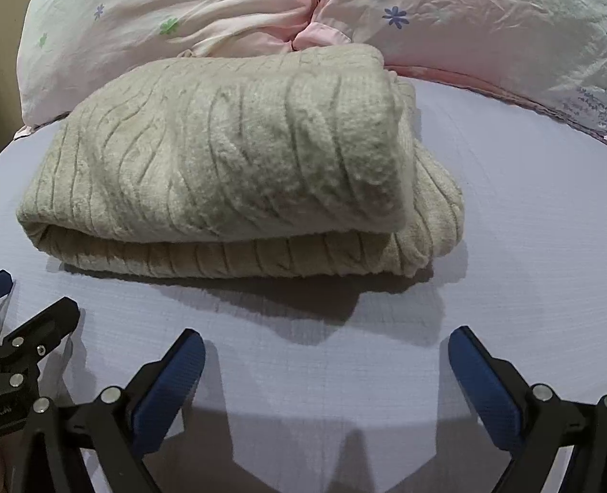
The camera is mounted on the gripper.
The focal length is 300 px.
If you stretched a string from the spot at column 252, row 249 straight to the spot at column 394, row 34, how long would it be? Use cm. 26.8 cm
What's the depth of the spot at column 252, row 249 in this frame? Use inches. 4.4 in
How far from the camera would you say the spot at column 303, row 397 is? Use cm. 9.5 cm
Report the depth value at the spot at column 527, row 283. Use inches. 4.4 in
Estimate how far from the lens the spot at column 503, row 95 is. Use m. 0.250 m
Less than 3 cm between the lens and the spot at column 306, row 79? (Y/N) N
